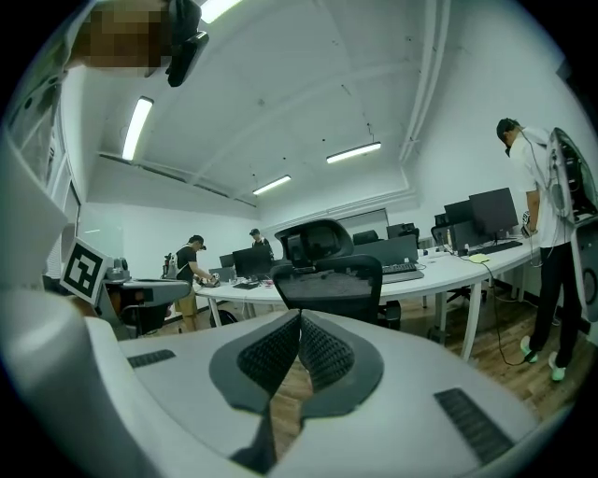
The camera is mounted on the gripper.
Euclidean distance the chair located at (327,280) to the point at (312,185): 4.40 meters
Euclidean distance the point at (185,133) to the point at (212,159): 0.85 meters
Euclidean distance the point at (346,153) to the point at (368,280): 3.05 meters
